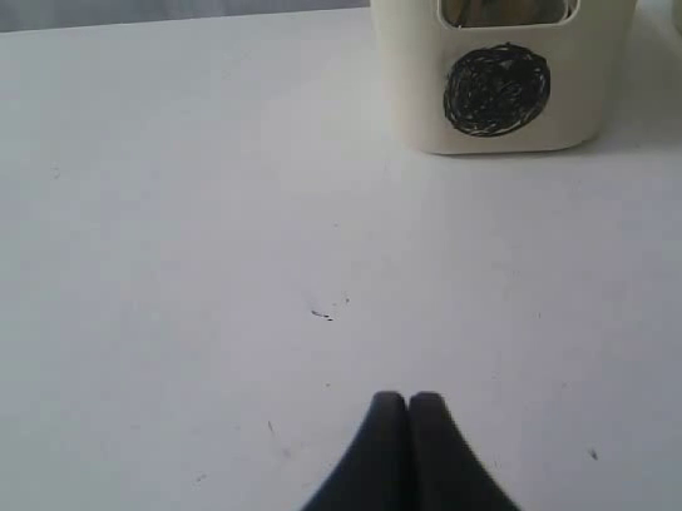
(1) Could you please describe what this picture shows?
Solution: A dark gripper reaches in from the bottom edge over a scuffed white surface, with a cream-coloured container bearing a scribbled black circle near the top right.
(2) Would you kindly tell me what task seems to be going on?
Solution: The robot may be sorting items into marked bins, though its gripper isn't clearly holding anything.
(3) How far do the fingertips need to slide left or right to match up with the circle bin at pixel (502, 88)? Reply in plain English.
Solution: 58 millimeters to the right or so.
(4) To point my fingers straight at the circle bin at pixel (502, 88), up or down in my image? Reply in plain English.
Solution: Go up.
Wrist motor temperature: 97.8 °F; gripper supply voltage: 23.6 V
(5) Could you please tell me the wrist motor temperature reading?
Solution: The wrist motor temperature is 97.8 °F.
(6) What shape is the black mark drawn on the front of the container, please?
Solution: A filled-in circle
